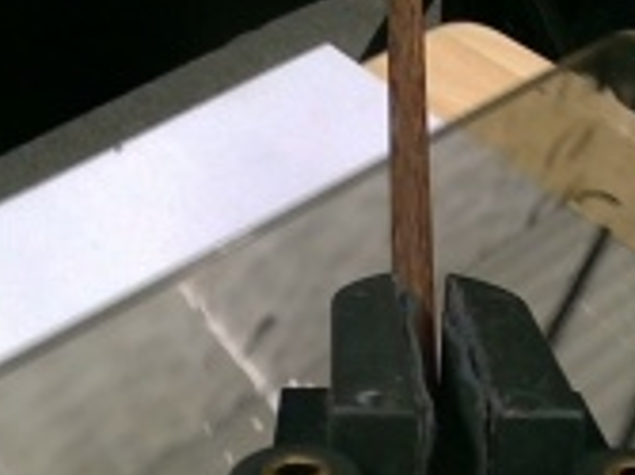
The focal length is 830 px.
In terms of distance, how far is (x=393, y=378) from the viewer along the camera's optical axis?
77 millimetres

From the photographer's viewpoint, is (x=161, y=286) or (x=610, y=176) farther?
(x=610, y=176)

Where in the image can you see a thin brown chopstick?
(404, 70)

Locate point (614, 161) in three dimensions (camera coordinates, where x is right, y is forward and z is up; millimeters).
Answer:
(118, 329, 30)

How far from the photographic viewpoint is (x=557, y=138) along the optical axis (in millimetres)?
310

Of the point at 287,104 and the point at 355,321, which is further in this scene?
the point at 287,104

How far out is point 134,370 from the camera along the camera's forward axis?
9.32 inches

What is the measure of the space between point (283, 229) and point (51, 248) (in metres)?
0.137

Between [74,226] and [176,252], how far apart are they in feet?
0.159

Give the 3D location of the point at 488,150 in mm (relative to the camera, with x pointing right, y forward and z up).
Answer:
(59, 285, 30)

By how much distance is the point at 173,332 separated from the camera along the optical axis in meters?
0.238

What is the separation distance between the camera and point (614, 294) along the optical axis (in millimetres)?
305

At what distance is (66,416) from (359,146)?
0.620 feet

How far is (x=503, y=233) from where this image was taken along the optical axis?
0.324 m

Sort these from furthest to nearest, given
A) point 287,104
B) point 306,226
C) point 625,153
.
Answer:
point 287,104
point 625,153
point 306,226

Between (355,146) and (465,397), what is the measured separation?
0.297 m

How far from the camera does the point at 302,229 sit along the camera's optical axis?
24.9 cm

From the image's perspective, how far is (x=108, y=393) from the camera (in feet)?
0.772
